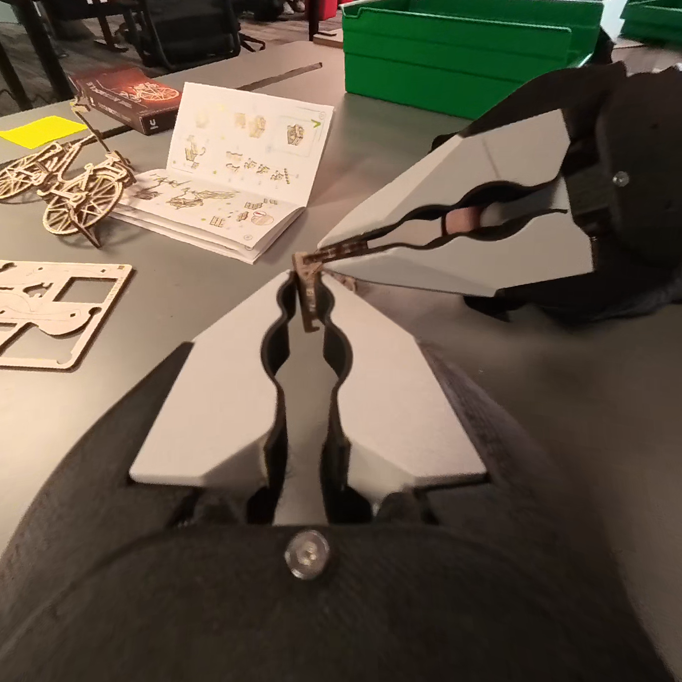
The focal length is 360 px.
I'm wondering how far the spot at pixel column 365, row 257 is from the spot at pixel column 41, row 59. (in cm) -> roughly 275.8 cm
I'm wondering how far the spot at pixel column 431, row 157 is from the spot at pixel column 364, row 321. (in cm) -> roughly 7.1 cm
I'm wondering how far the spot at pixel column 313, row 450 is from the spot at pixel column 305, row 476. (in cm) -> roughly 1.3 cm
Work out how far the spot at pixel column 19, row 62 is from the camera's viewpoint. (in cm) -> roughly 284.0 cm
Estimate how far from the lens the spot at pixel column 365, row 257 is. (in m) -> roughly 0.128 m
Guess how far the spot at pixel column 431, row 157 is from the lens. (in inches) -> roughly 5.1 in
